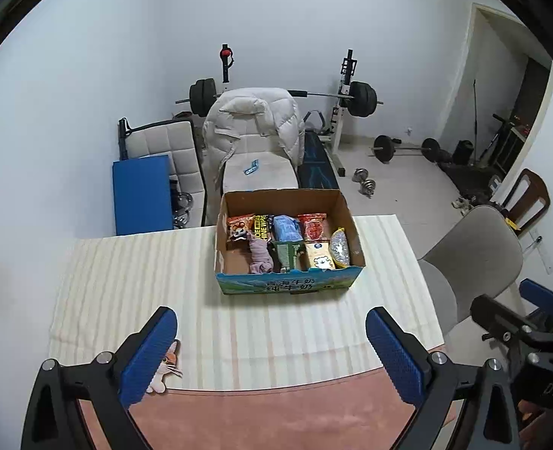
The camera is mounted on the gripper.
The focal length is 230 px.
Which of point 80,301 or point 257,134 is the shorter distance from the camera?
Point 80,301, it seems.

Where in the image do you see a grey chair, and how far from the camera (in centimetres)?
468,256, 75.4 cm

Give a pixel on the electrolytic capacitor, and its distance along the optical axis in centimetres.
I can't tell, because I don't see any electrolytic capacitor.

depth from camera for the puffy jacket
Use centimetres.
The puffy jacket sits about 129.3 cm away.

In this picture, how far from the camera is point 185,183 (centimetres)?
114.3 cm.

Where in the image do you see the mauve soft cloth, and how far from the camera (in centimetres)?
261,254, 55.9 cm

